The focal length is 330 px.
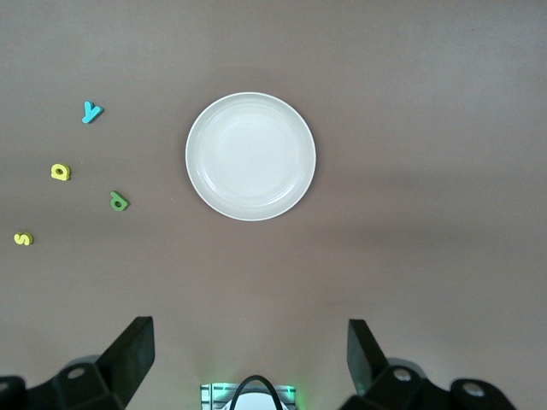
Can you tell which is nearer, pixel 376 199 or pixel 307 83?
pixel 307 83

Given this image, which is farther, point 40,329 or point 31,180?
point 40,329

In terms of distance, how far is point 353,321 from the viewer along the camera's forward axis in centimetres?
14.4

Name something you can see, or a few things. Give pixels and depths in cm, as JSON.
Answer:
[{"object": "beige plate", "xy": [250, 155], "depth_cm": 52.5}]

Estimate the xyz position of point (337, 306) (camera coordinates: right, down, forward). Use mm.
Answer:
(115, 187, 619)

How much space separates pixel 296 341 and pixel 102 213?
1.397 feet

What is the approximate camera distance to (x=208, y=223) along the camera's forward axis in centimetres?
56.4

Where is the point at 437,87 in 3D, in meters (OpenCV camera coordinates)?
(0.246, -0.181, 0.499)

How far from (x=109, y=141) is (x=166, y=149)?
8.9cm

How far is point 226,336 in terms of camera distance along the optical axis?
63.8 centimetres

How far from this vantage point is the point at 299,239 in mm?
575

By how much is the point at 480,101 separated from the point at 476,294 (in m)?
0.350

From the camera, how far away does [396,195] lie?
552 millimetres

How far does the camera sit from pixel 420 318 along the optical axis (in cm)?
63.0

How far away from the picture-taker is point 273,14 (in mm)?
465

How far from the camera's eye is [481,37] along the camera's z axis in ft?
1.569

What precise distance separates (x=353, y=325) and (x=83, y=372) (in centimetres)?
10.2

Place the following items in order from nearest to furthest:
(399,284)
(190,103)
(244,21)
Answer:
(244,21), (190,103), (399,284)
